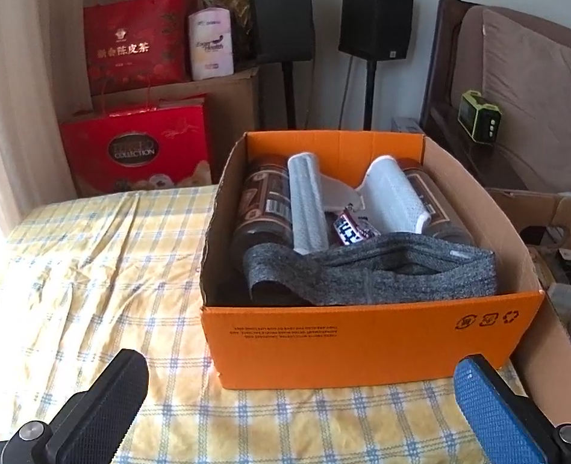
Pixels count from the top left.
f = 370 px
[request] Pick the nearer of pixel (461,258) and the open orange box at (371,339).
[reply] open orange box at (371,339)
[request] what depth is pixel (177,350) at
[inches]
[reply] 11.7
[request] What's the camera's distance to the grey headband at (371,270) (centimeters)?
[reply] 30.1
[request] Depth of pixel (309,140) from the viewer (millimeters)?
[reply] 451
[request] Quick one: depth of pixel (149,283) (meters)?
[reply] 0.366
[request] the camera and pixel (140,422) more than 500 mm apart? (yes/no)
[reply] No
